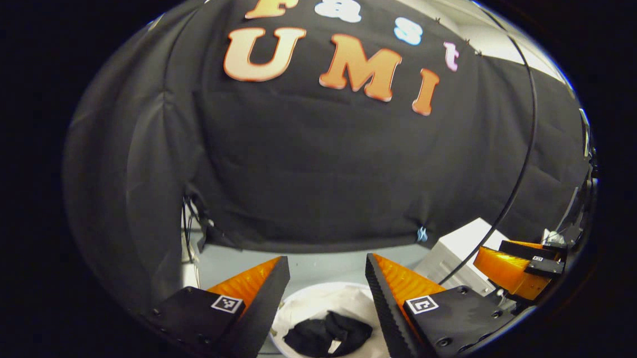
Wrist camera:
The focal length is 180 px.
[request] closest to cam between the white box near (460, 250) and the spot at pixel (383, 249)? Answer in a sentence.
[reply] The white box near (460, 250) is the nearer one.
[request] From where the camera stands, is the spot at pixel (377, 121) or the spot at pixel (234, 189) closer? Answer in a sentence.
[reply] It's the spot at pixel (377, 121).
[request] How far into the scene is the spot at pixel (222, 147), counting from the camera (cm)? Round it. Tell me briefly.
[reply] Roughly 64 cm.
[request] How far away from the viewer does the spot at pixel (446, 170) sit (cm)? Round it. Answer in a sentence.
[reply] The camera is 81 cm from the spot at pixel (446, 170).
